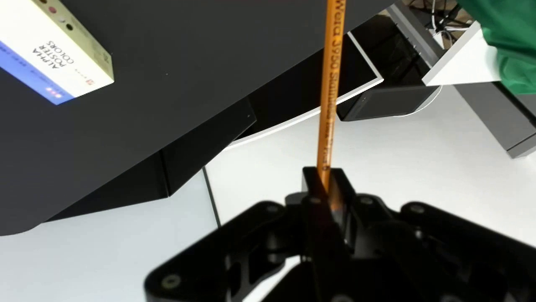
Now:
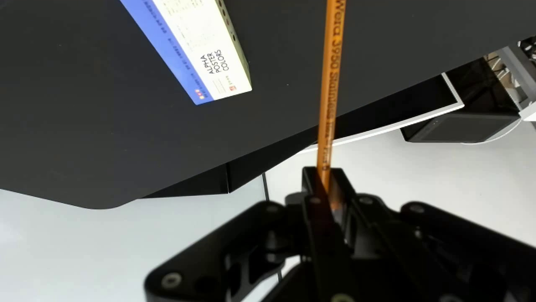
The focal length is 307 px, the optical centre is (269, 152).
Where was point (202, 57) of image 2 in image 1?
[34, 51]
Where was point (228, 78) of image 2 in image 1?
[78, 71]
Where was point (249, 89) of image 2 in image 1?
[111, 81]
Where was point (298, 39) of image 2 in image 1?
[156, 24]
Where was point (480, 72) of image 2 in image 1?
[403, 48]
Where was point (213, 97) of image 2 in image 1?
[72, 94]
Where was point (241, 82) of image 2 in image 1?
[97, 74]
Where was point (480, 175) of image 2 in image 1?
[415, 144]
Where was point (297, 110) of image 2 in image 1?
[189, 100]
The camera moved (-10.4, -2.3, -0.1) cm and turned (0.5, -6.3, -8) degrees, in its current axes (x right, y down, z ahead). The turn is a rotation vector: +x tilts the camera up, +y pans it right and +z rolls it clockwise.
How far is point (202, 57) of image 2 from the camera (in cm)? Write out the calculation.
In image 1: (34, 51)
Lens distortion: small
Without the rotation = (34, 51) rotated by (-0.5, 6.3, 8) degrees = (99, 34)
Shift in x = 99 - 202 = -103 px
Pixels from centre = 99 - 269 = -170 px
Depth = (focal length * move right - pixels from centre * move ahead) / shift = (307 * (-10.4) - (-170) * (-0.1)) / (-103) = (-3192.8 - 17) / (-103) = -3209.8 / (-103) = 31.2 cm
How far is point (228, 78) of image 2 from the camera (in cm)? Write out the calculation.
In image 1: (78, 71)
Lens distortion: small
Without the rotation = (78, 71) rotated by (-0.5, 6.3, 8) degrees = (134, 56)
Shift in x = 134 - 228 = -94 px
Pixels from centre = 134 - 269 = -135 px
Depth = (focal length * move right - pixels from centre * move ahead) / shift = (307 * (-10.4) - (-135) * (-0.1)) / (-94) = (-3192.8 - 13.5) / (-94) = -3206.3 / (-94) = 34.1 cm
